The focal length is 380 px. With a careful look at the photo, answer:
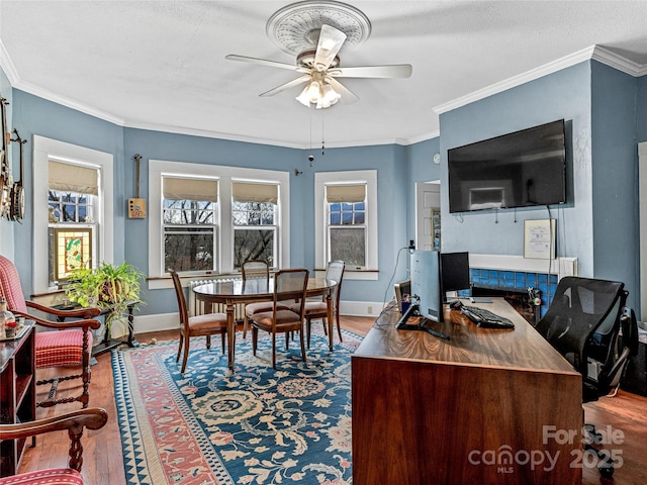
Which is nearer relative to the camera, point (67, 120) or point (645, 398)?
point (645, 398)

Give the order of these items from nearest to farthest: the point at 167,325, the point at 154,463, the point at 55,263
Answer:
the point at 154,463, the point at 55,263, the point at 167,325

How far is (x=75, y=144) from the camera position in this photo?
13.5ft

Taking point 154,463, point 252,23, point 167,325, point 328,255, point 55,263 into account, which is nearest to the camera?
point 154,463

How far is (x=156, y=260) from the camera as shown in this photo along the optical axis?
4965 mm

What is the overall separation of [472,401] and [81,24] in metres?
3.22

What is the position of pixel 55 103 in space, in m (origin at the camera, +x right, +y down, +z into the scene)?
(-2.73, -1.41, 3.89)

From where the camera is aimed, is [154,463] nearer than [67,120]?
Yes

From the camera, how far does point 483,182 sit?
3824mm

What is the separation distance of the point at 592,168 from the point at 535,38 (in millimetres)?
1099

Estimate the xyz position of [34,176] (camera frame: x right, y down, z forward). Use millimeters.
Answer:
(-2770, -636, 3672)

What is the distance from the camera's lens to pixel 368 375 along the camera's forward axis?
1.56m

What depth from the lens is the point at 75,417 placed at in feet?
4.13

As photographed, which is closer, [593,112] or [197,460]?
[197,460]

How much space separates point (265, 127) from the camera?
5039 millimetres

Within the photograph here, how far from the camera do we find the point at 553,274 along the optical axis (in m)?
3.27

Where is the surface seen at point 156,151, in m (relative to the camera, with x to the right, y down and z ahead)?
(-2.16, -1.18, 4.95)

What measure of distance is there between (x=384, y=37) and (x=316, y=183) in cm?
327

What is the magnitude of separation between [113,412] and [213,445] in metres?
0.92

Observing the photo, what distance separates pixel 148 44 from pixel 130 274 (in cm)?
240

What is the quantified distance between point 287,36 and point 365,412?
245 centimetres

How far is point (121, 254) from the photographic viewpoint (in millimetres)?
4734

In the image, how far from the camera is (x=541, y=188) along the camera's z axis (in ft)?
10.9
